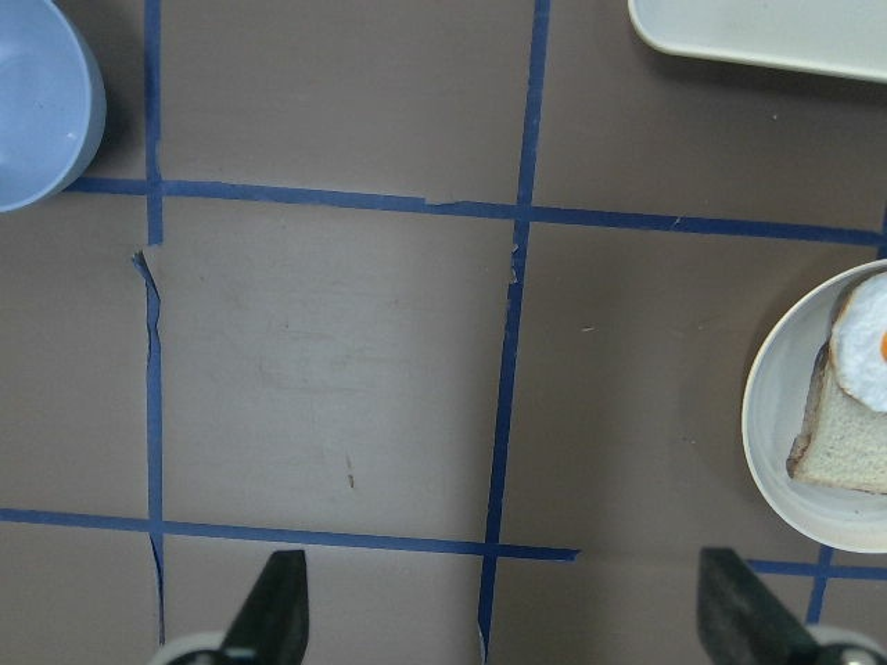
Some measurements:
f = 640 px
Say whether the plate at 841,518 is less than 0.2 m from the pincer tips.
no

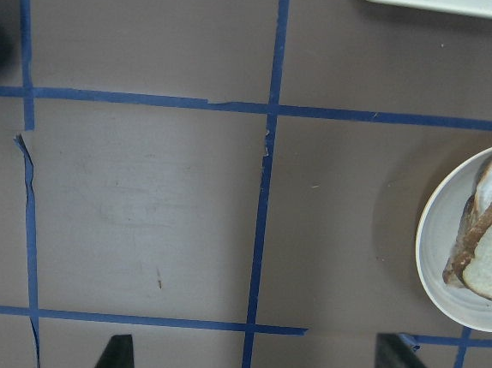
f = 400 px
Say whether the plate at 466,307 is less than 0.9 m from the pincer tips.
yes

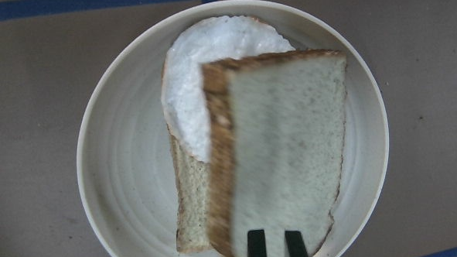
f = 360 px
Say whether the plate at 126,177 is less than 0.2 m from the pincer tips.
yes

